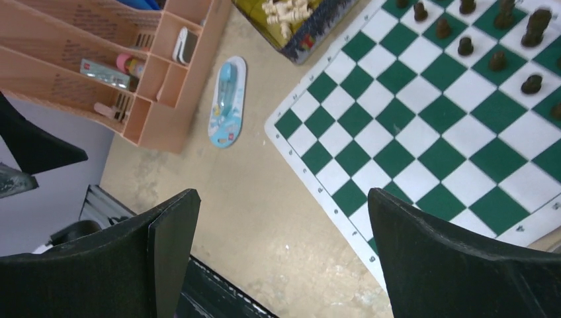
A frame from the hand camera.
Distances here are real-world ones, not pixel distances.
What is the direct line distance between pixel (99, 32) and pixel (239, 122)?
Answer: roughly 18.1 inches
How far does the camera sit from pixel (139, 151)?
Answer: roughly 25.9 inches
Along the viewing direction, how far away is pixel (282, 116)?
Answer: roughly 17.8 inches
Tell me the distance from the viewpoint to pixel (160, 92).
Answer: roughly 21.3 inches
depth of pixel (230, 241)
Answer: roughly 18.7 inches
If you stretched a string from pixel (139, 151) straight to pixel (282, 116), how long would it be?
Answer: roughly 15.6 inches
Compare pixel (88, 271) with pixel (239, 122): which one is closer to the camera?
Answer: pixel (88, 271)
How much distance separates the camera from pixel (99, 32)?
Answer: roughly 26.2 inches
